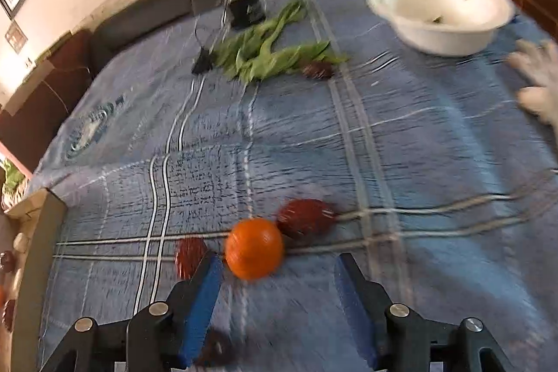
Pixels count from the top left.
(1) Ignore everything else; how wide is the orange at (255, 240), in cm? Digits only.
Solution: 3.1
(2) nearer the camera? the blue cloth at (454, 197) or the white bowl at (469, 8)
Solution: blue cloth
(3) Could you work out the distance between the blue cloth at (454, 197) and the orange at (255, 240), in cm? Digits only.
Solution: 11.5
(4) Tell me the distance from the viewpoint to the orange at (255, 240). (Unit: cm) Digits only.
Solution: 13.1
